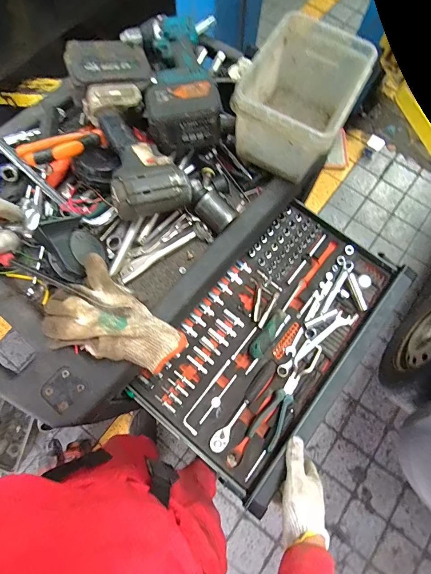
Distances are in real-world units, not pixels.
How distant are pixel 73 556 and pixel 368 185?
1.69 metres

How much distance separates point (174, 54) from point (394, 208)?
4.357ft

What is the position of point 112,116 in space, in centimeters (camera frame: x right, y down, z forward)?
(-15.2, -25.1, 46.6)

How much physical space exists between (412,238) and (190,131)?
1349 mm

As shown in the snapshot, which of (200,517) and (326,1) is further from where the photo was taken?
(326,1)

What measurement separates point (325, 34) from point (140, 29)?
31.6 centimetres

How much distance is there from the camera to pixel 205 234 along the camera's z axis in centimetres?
52.4

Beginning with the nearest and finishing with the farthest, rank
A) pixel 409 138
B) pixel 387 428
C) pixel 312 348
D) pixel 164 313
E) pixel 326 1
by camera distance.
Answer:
pixel 164 313
pixel 312 348
pixel 387 428
pixel 409 138
pixel 326 1

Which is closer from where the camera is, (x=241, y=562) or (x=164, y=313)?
(x=164, y=313)

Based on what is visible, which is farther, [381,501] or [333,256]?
[381,501]

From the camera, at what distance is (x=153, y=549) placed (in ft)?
0.95

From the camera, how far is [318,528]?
46.8 centimetres

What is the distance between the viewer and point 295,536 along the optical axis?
0.46m

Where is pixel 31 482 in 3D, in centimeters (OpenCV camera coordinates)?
(-19.9, 21.2, 35.0)

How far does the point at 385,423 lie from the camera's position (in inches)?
50.33

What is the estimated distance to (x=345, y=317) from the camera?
2.145 ft

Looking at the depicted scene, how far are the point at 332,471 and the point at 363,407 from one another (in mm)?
279

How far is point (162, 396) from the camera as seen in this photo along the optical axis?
609 millimetres

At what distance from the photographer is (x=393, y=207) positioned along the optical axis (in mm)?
1501

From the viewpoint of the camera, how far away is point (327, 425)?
130.5cm

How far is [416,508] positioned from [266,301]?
115.3 centimetres

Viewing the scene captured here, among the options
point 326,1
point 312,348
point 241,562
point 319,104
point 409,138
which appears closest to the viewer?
point 319,104

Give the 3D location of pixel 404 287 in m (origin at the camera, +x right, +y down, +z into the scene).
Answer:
(0.378, 0.000, 0.628)
